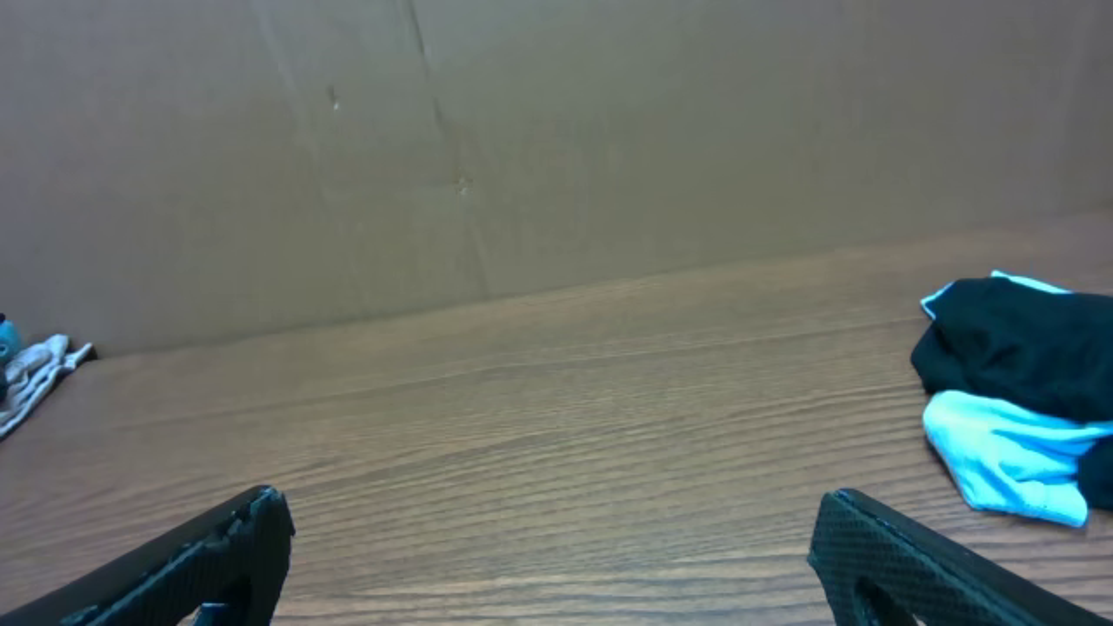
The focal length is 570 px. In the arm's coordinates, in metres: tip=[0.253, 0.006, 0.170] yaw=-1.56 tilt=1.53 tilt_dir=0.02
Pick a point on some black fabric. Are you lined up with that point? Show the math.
Black fabric: pixel (1014, 346)
Where the gripper would land if lowered vertically: below the image
Gap right in the image ≈ 0.255 m
Gap up in the image ≈ 0.222 m
Image right, in the arm's axes = (cos(yaw), sin(yaw)) = (cos(-1.56), sin(-1.56)) = (0.011, -1.000)
Image up, in the arm's axes = (-sin(yaw), cos(yaw)) = (1.000, 0.011)
Move = gap right × image right + gap up × image up = 0.255 × (0.011, -1.000) + 0.222 × (1.000, 0.011) = (0.225, -0.253) m
New position = tip + move = (0.253, 0.006) + (0.225, -0.253) = (0.478, -0.247) m
Distance to move = √(0.225² + (-0.253)²) = 0.339 m
Lined up (within 0.02 m)? 0.339 ≥ 0.02, so no
